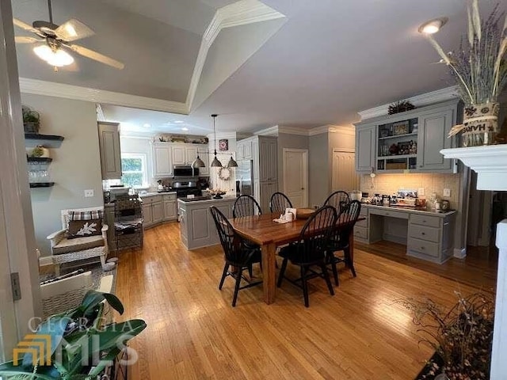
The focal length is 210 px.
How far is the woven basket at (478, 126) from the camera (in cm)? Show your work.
Edge pixels: (480, 104), (480, 146)
Real span ~ 17.3 cm
Apparent span = 146 - 104 = 42 px
Depth = focal length * real span / apparent span = 210 * 17.3 / 42 = 86.5 cm
